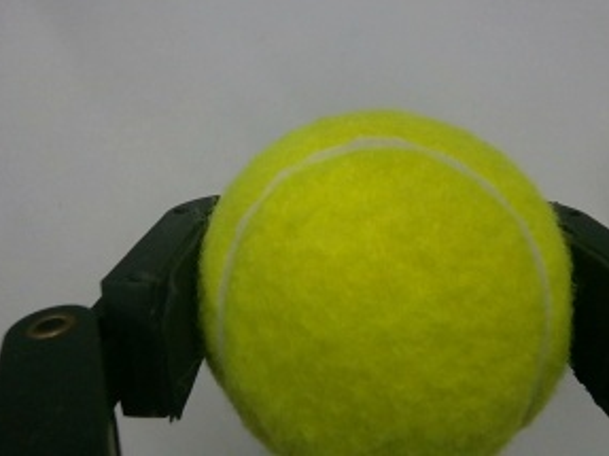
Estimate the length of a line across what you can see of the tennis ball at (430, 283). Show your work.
True size ≈ 5.7 cm
Endpoints: (200, 283), (569, 283)
Size in pixels = 569 - 200 = 369 px
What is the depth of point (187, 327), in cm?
7.3
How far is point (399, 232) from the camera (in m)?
0.061
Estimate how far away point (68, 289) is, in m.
0.159
